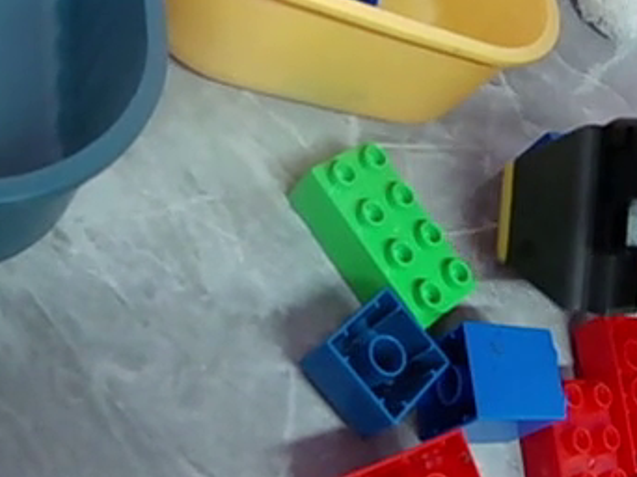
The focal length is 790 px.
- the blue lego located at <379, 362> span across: 4 cm
